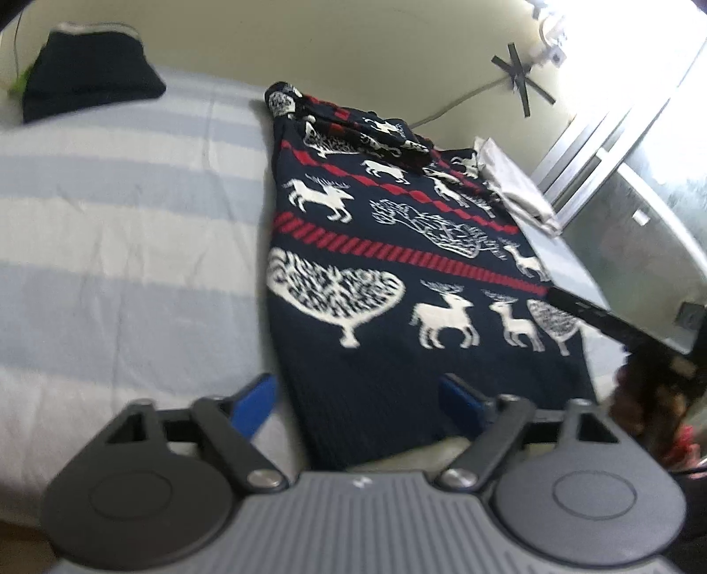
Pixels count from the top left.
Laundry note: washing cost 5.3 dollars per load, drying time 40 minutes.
(1) How much distance separates the camera from point (552, 157)? [centimeters] Number only.
Solution: 76.2
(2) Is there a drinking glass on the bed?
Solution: No, there isn't.
(3) What's the additional depth of point (229, 46) compared with the striped sheet at (124, 247)? [centimeters] Number only.
Solution: 24.7
(4) Which is the more distant of point (313, 457) and the navy knit sweater at (389, 274)?
Solution: navy knit sweater at (389, 274)
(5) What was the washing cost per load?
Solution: 5.3 dollars
(6) What's the 3D distance the navy knit sweater at (389, 274) to the striped sheet at (124, 247)? [centimeters] Number only.
Solution: 18.4
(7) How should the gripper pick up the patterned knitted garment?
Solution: Grip a thick fold of the fabric gently and lift slowly so the knit doesn't snag or stretch.
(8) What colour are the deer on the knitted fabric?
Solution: The deer are white.
